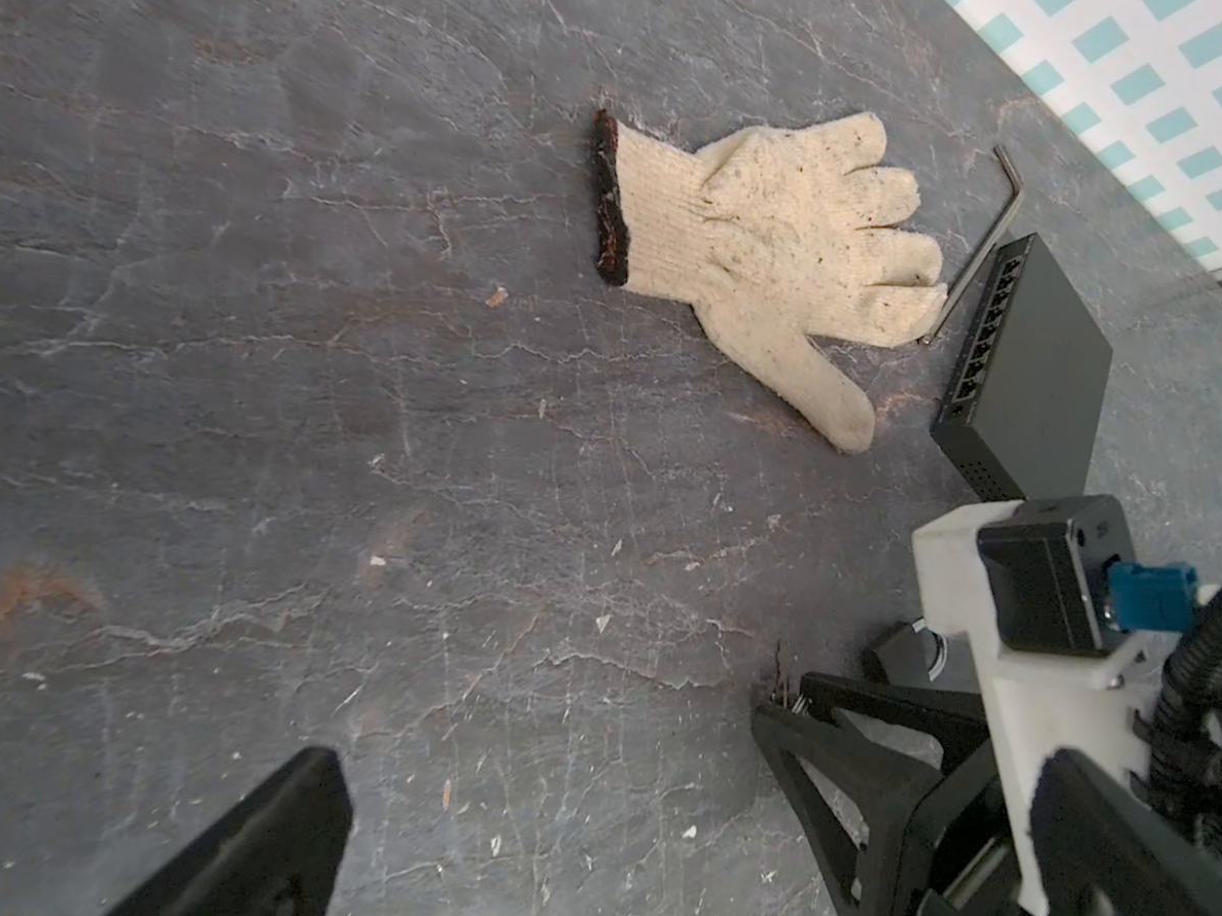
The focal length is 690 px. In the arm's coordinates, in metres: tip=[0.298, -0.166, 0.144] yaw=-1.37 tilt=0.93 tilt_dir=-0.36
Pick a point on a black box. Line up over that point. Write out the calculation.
Black box: pixel (1025, 395)
Where the gripper would land: (405, 702)
Error right in the image ~ 0.308 m
Error up in the image ~ 0.130 m
Image right, in the arm's axes = (cos(yaw), sin(yaw)) = (cos(-1.37), sin(-1.37)) = (0.199, -0.980)
Image up, in the arm's axes = (-sin(yaw), cos(yaw)) = (0.980, 0.199)
Move = error right * image right + error up * image up = 0.308 * (0.199, -0.980) + 0.130 * (0.980, 0.199) = (0.189, -0.276) m
New position = tip + move = (0.298, -0.166) + (0.189, -0.276) = (0.487, -0.442) m
Length of the move = sqrt(0.189**2 + (-0.276)**2) = 0.335 m
Lined up before the move (within 0.02 m)? 0.335 >= 0.02, so no
